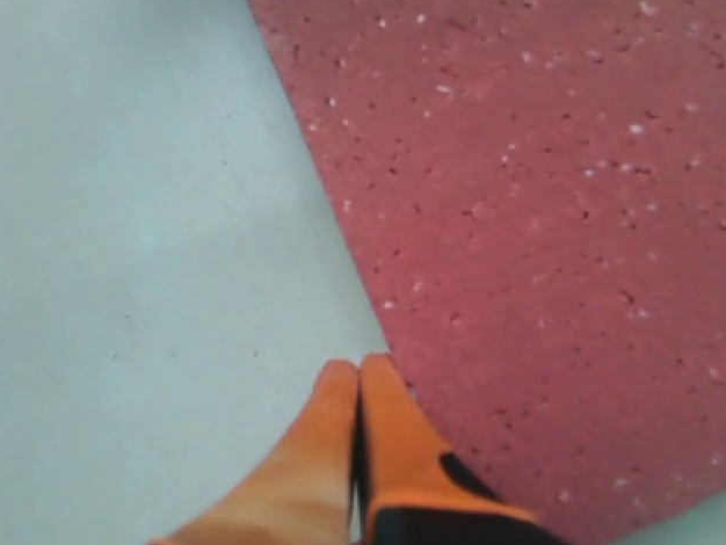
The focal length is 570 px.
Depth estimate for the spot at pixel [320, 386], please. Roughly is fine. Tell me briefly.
About 10 cm.
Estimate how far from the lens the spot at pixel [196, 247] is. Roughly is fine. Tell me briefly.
Looks like 16 cm.
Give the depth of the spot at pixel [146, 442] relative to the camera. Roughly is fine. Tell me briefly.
The camera is 16 cm from the spot at pixel [146, 442].
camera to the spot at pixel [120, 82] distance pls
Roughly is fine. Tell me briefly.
16 cm from the camera.
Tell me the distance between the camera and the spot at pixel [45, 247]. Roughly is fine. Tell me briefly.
It's about 16 cm away.
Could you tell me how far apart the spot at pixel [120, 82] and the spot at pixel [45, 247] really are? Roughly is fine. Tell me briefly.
Around 5 cm.
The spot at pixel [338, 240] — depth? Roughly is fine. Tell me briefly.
I'd say 16 cm.
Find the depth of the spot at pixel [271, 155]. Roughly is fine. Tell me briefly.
Its depth is about 16 cm.
